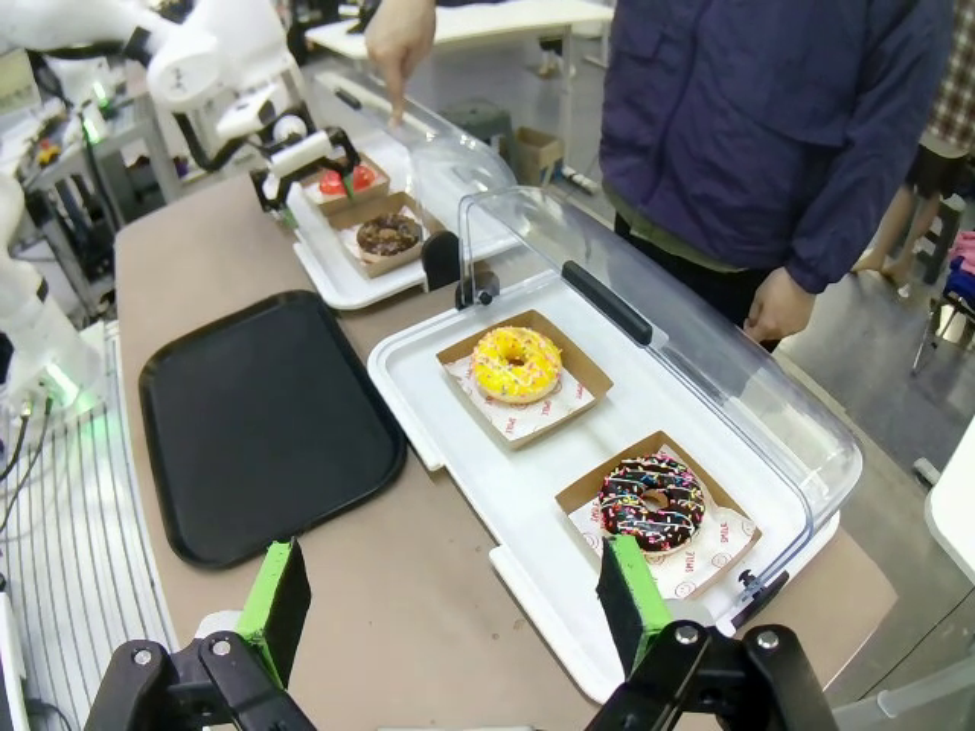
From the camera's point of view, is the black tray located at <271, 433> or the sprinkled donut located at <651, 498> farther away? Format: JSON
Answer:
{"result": "black tray"}
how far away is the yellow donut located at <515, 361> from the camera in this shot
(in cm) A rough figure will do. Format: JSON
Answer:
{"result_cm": 59}
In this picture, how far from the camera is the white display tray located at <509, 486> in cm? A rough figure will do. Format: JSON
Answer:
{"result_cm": 51}
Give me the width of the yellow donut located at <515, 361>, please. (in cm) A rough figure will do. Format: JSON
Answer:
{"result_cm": 9}
